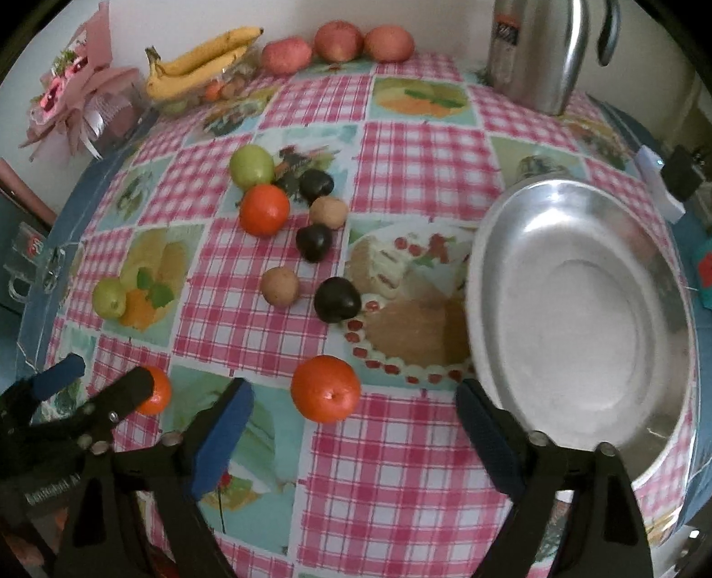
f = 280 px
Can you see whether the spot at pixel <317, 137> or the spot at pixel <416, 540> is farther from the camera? spot at pixel <317, 137>
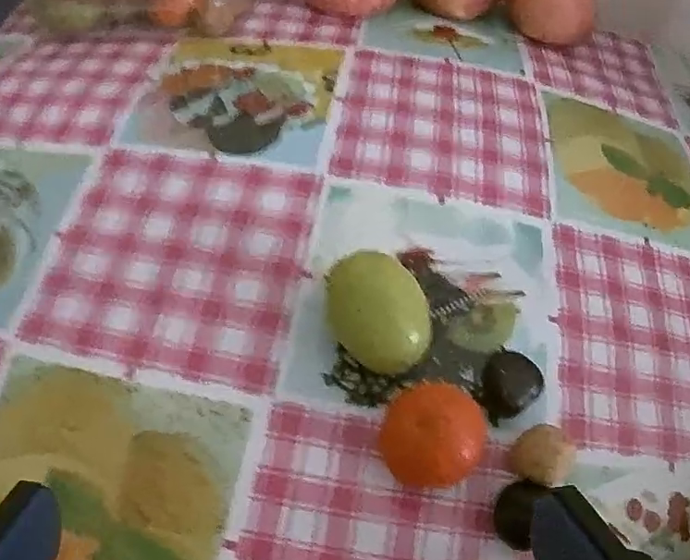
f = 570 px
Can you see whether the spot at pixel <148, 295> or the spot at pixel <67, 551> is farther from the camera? spot at pixel <148, 295>
